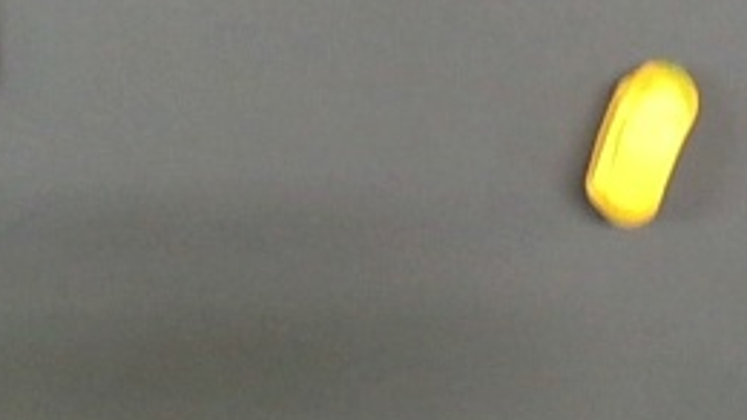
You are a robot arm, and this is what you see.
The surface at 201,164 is 0.000 meters above the work surface.
